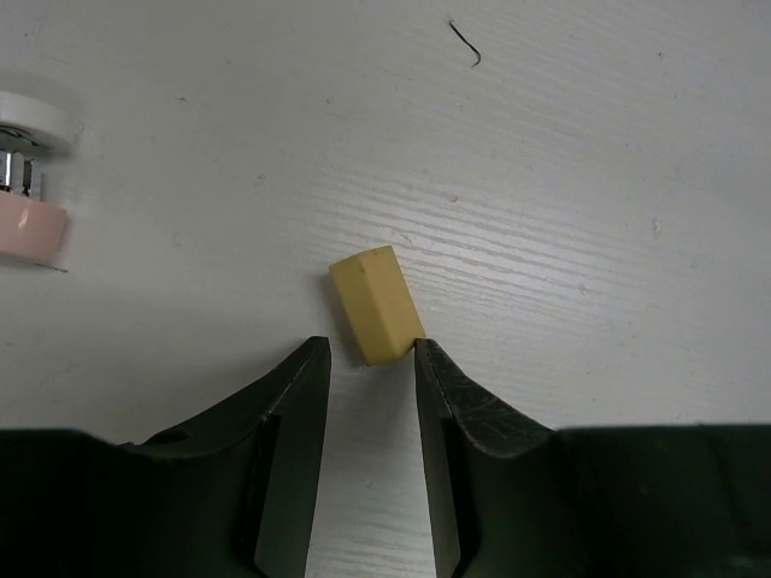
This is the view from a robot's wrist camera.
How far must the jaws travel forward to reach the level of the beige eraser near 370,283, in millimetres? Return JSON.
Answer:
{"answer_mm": 9}
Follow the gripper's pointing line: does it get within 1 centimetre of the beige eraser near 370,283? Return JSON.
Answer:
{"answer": false}
